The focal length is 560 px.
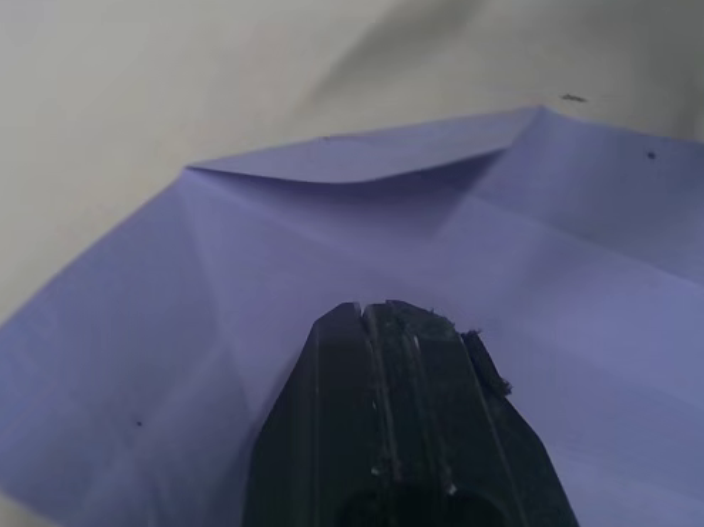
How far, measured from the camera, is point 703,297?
0.379 ft

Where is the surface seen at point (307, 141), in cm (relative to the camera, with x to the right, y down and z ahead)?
(-1.0, -2.7, 12.5)

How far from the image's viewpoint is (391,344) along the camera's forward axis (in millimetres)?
71

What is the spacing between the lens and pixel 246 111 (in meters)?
0.13

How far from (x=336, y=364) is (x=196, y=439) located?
1.16 inches

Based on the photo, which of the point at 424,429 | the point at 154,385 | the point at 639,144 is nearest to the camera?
the point at 424,429

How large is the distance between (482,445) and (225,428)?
0.04 metres

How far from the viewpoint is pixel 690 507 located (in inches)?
3.54

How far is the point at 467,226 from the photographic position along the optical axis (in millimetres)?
115

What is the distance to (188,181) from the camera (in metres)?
0.11

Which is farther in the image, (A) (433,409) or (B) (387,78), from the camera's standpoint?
(B) (387,78)

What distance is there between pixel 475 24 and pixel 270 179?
0.285ft

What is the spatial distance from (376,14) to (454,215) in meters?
0.07

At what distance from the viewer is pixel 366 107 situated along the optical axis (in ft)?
0.46

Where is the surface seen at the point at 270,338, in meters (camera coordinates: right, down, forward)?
(-0.014, 0.013, 0.095)

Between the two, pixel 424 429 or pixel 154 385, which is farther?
pixel 154 385

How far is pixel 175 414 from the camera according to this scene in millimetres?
84

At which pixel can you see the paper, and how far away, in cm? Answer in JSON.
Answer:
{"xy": [615, 287], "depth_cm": 11.5}
